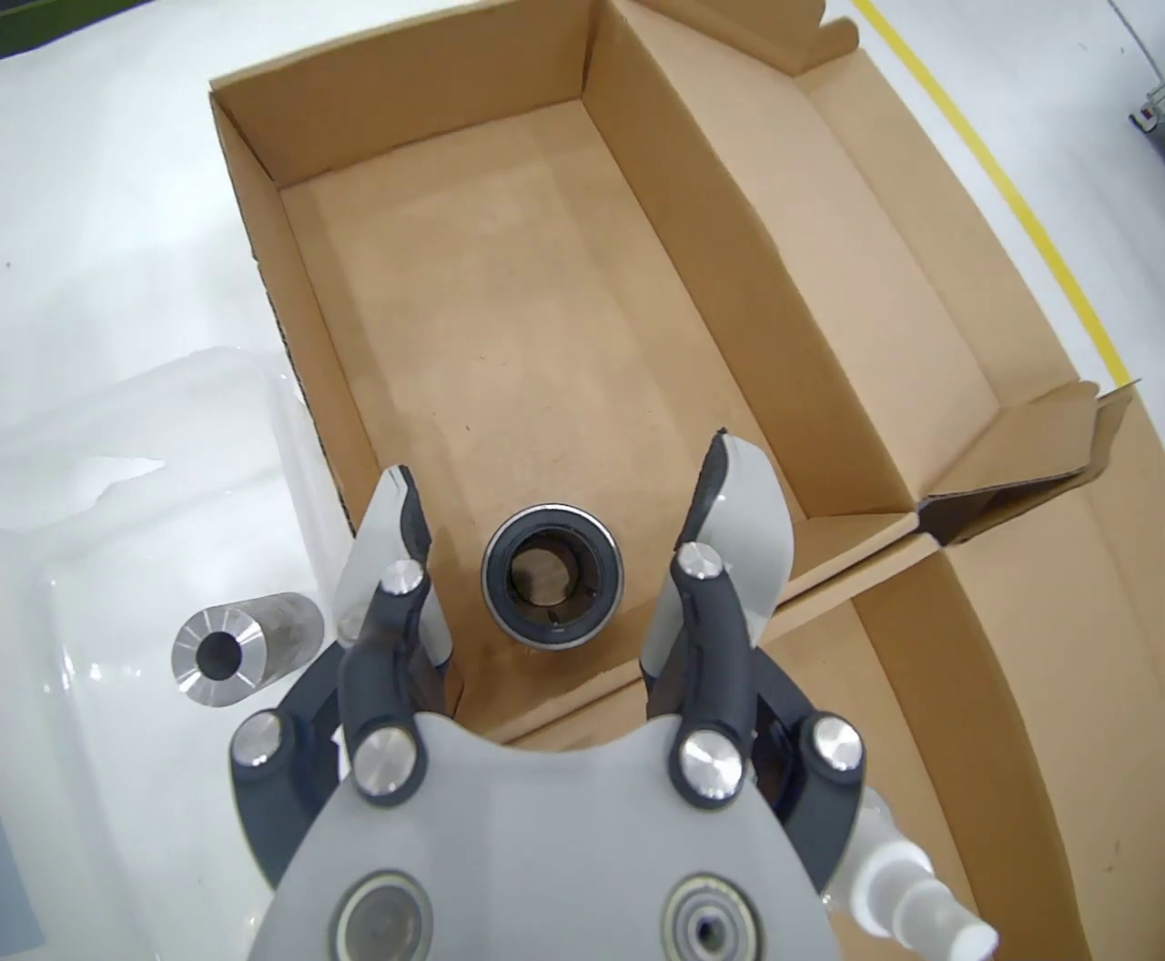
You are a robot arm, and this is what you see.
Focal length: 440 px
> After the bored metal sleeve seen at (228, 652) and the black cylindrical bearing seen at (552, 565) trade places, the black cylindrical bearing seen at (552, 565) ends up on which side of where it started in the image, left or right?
left
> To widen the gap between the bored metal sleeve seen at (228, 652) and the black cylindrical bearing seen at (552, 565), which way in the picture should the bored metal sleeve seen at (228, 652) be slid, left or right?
left
